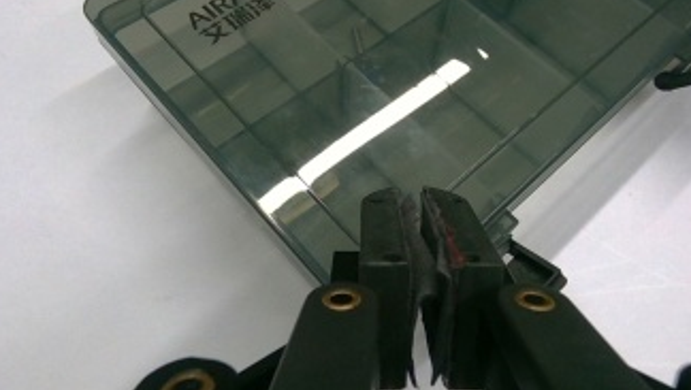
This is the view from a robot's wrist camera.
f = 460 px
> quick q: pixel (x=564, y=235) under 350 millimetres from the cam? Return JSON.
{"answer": true}
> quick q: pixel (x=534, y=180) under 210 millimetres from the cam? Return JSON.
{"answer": true}
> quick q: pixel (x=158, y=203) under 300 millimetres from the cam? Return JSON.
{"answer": true}
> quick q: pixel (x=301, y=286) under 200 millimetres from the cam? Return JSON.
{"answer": true}
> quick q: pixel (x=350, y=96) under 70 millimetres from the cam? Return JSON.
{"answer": false}
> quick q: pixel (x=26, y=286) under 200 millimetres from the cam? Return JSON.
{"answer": true}
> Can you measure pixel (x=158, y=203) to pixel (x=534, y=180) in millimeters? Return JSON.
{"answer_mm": 128}
